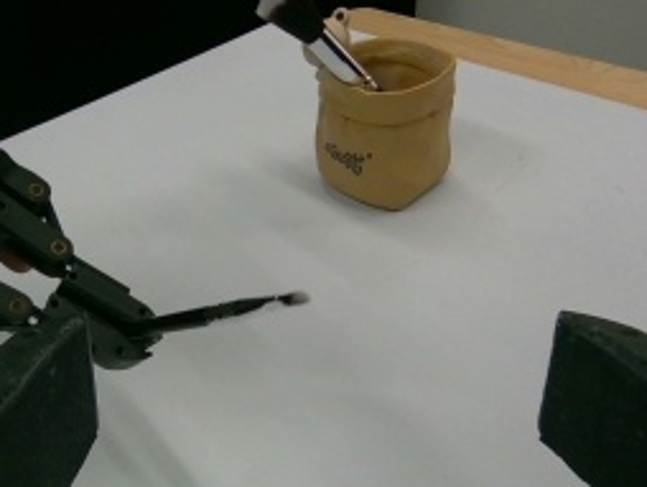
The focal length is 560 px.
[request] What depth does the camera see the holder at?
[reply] Somewhere near 11.8 inches.
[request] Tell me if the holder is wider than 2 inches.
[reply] yes
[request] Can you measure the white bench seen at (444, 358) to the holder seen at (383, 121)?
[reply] My estimate is 5.2 inches.
